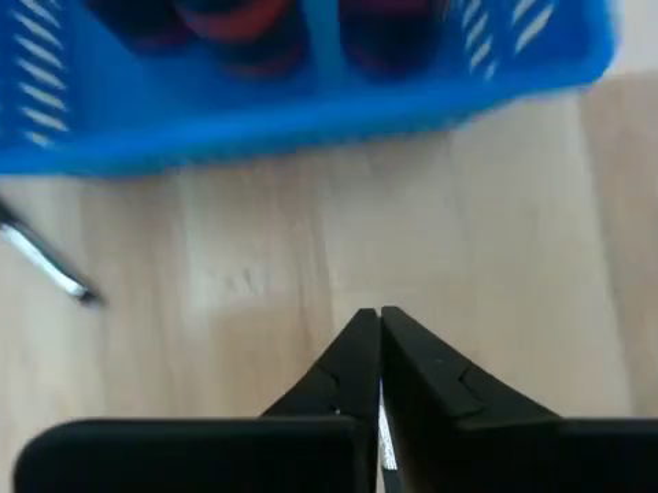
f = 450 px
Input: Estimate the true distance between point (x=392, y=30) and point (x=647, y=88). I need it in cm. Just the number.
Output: 9.1
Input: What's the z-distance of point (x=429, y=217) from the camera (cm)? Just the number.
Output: 14.2
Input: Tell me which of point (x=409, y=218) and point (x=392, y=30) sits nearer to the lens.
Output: point (x=392, y=30)
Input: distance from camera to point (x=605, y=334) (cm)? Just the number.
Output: 13.6
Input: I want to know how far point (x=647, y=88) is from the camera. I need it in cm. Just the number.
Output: 14.0
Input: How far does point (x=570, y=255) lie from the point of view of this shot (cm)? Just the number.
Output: 13.8
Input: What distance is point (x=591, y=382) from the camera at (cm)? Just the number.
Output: 13.5
